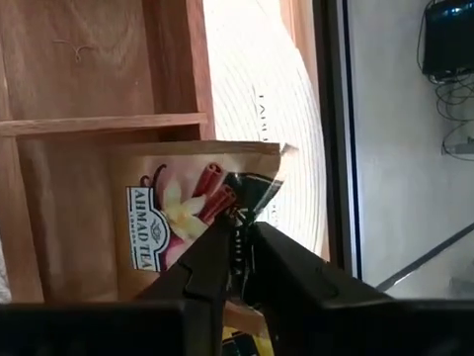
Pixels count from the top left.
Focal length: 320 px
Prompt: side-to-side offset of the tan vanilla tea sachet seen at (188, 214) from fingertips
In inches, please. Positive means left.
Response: 0.8

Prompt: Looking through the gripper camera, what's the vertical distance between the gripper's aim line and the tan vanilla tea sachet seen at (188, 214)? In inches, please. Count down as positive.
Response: -0.2

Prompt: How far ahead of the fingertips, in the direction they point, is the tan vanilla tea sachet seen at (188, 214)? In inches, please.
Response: 0.2

